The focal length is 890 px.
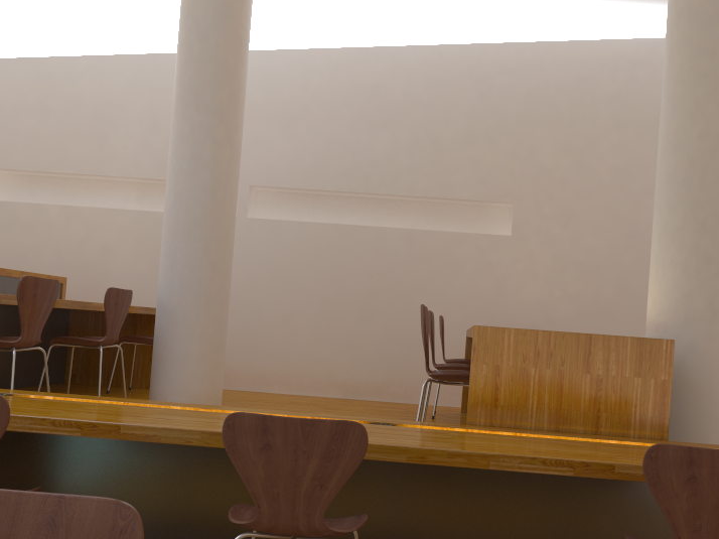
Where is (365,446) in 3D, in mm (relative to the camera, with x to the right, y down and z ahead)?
(15, 467, 2339)

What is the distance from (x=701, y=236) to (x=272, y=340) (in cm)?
411

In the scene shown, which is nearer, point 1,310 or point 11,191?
point 1,310

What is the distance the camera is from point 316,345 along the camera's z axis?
7119mm

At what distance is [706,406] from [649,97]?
392 cm

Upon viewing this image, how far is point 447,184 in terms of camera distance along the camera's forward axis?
709 cm

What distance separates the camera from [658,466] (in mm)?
2281

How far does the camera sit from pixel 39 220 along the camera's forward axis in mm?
7443

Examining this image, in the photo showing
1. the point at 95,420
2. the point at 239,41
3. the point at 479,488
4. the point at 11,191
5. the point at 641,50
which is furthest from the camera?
the point at 11,191

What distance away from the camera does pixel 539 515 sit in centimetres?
324

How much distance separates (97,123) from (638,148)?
4.34m

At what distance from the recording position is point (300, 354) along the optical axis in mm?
7129

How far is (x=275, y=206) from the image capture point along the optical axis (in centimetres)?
746

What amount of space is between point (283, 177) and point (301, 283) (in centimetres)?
86

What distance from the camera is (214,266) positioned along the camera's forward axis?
17.6 feet

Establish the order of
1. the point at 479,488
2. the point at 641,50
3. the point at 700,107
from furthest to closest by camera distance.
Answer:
the point at 641,50, the point at 700,107, the point at 479,488

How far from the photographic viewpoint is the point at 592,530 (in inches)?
127

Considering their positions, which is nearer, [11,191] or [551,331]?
[551,331]

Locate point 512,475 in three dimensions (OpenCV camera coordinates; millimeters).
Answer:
(567, 764, 3262)

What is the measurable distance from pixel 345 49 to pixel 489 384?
4526 mm

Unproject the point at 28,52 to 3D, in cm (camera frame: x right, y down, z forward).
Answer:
(-273, -178, 769)

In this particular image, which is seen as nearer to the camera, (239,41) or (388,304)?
(239,41)

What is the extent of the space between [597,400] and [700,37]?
5.49 feet
